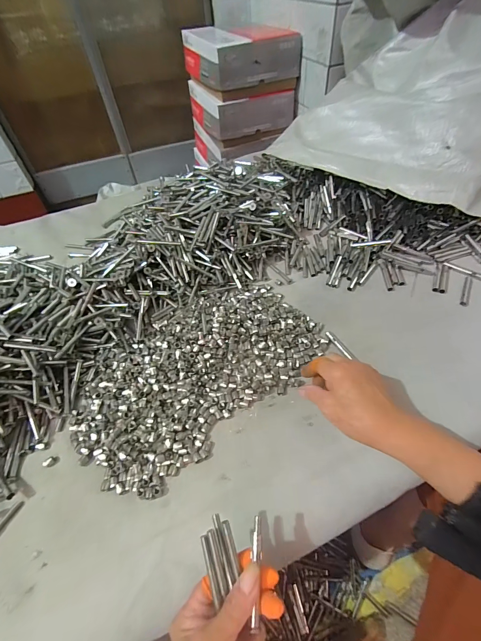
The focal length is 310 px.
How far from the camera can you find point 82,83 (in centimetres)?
129.7

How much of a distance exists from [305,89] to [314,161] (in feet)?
1.976

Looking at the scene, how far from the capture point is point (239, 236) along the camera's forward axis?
561 mm

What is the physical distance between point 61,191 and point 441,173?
1.566 m

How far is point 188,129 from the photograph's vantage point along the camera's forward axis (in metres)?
1.489

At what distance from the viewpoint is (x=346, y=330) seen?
18.86 inches

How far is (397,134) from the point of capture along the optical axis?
0.598 meters

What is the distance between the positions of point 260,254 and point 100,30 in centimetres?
124.2

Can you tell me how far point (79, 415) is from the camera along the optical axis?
43.3 cm

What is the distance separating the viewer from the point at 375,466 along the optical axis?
35.8 centimetres

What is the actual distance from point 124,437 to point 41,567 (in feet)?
0.475

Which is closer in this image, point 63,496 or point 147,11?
point 63,496

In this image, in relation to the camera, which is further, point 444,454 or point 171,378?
point 171,378

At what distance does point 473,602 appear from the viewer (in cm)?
34.3

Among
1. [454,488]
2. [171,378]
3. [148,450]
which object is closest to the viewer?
[454,488]

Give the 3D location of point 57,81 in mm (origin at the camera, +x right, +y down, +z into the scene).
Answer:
(-739, -963, 1252)

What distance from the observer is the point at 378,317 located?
487 millimetres

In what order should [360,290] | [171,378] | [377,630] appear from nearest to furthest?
[171,378] < [360,290] < [377,630]

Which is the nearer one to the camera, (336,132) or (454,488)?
(454,488)

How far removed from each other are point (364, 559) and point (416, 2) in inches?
43.60

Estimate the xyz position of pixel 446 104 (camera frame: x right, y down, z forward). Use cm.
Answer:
(36.0, -37.9, 54.5)

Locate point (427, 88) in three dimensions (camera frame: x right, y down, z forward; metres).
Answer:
(0.348, -0.432, 0.579)

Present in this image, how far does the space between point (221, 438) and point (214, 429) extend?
1.5 centimetres
